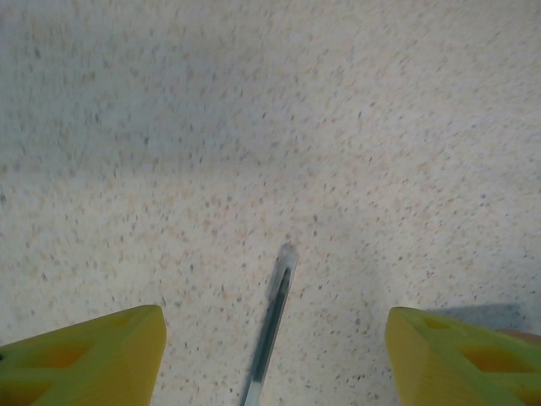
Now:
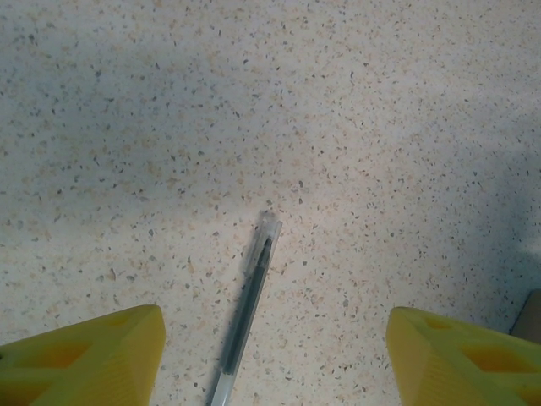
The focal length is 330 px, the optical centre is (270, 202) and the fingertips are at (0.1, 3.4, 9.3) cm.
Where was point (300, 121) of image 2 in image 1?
[313, 163]
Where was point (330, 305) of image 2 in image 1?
[344, 323]
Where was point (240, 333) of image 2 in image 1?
[266, 347]
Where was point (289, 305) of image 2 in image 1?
[307, 324]
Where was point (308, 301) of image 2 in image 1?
[324, 320]
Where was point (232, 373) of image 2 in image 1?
[260, 381]
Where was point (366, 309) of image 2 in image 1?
[377, 326]
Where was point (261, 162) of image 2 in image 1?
[280, 202]
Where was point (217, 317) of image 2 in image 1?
[247, 335]
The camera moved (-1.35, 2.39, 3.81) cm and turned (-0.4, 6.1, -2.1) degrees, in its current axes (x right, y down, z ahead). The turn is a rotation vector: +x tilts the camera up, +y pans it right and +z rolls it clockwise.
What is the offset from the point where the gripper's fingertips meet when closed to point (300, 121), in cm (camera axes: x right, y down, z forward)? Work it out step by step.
In image 1: (313, 163)
Lens distortion: small
Corrected for the turn = (313, 163) rotated by (0.4, -6.1, 2.1) degrees = (279, 162)
Shift in y = 162 − 121 = 41 px
Pixels from centre = 162 − 202 = -40 px
Depth = (focal length × move down − pixels from centre × move ahead) ÷ shift = (330 × 2.39 − (-40) × 3.81) ÷ 41 = (788.7 − (-152.4)) ÷ 41 = 941.1 ÷ 41 = 23.0 cm
Right of the camera = (x − centre x) × depth ÷ focal length = (300 − 270) × 23.0 ÷ 330 = 2.1 cm
Down from the camera = (y − centre y) × depth ÷ focal length = (121 − 202) × 23.0 ÷ 330 = -5.6 cm
From the fingertips = (right, down, depth) − fingertips = (2.1, -5.6, 23.0) − (0.1, 3.4, 9.3) = (2.0, -9.0, 13.7) cm
Would closing now pinch that exact spot? no
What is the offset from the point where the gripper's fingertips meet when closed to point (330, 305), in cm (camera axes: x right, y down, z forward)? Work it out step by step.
In image 1: (344, 323)
Lens distortion: small
Corrected for the turn = (344, 323) rotated by (0.4, -6.1, 2.1) degrees = (303, 320)
Shift in x = 303 − 330 = -27 px
Pixels from centre = 303 − 270 = 33 px
Depth = (focal length × move right − pixels from centre × move ahead) ÷ shift = (330 × (-1.35) − 33 × 3.81) ÷ (-27) = (-445.5 − 125.73) ÷ (-27) = -571.23 ÷ (-27) = 21.2 cm
Right of the camera = (x − centre x) × depth ÷ focal length = (330 − 270) × 21.2 ÷ 330 = 3.9 cm
Down from the camera = (y − centre y) × depth ÷ focal length = (305 − 202) × 21.2 ÷ 330 = 6.6 cm
From the fingertips = (right, down, depth) − fingertips = (3.9, 6.6, 21.2) − (0.1, 3.4, 9.3) = (3.8, 3.2, 11.9) cm
Would closing now pinch that exact spot? no
